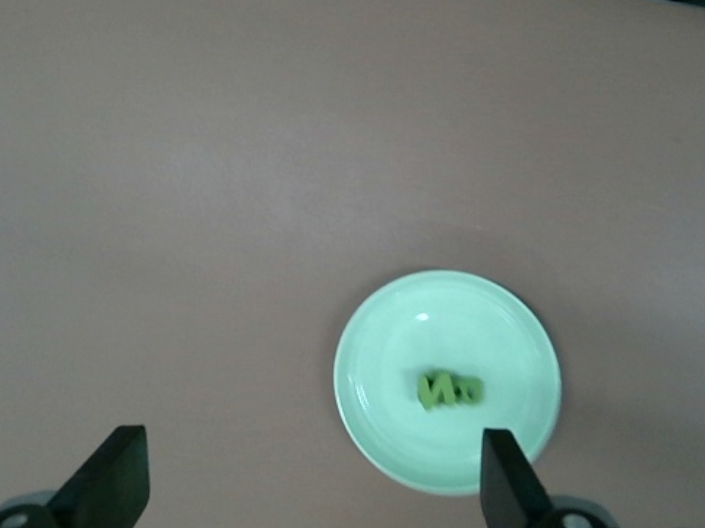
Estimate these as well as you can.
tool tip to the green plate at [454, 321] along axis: 14.4 inches
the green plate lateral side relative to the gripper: Right
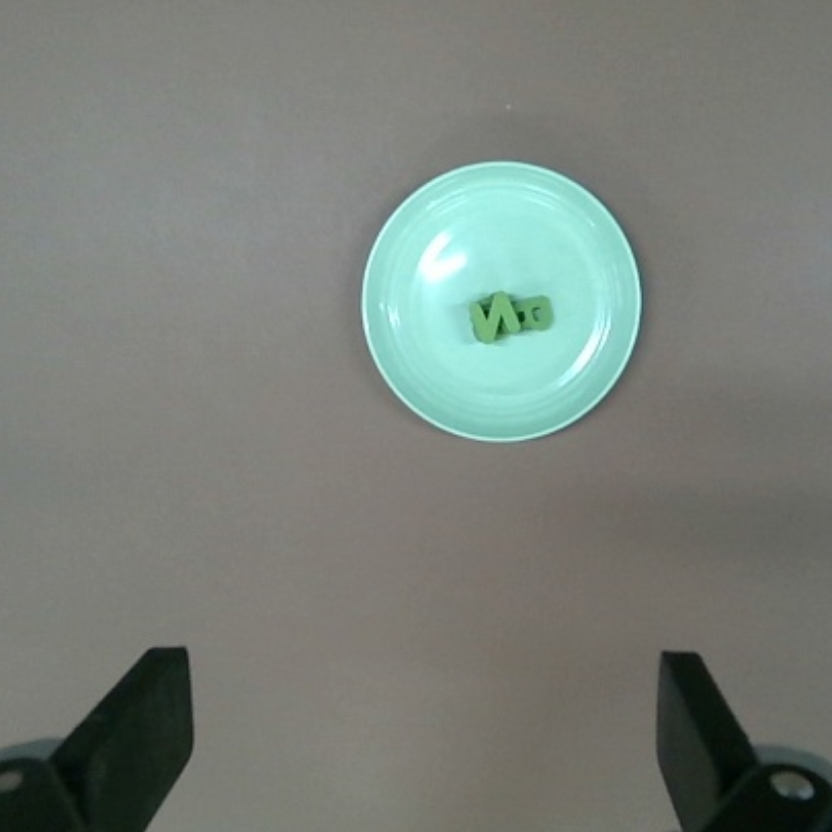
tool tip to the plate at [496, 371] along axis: 17.4 inches
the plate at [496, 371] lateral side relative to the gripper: Right
